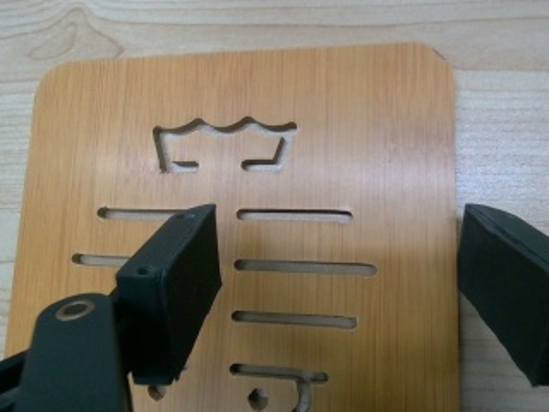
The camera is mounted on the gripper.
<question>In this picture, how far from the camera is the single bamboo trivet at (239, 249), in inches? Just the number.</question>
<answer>4.6</answer>
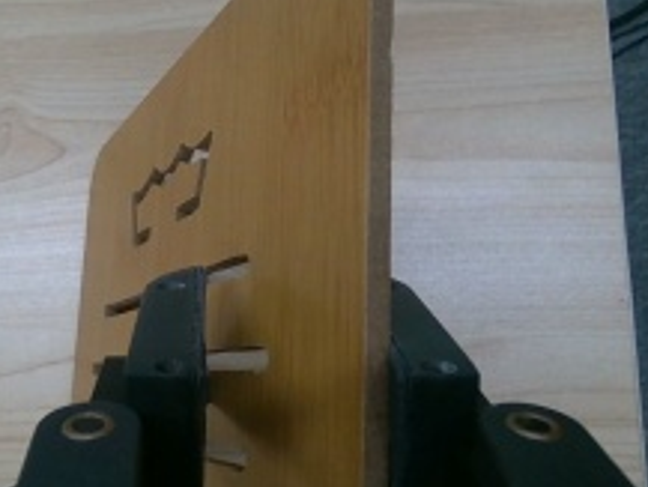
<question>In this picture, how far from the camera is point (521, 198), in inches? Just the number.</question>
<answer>7.9</answer>
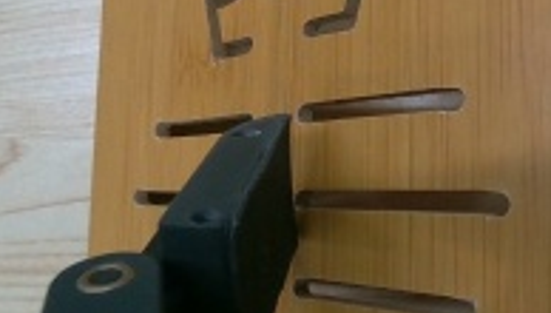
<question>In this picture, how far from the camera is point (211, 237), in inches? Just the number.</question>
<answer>2.9</answer>
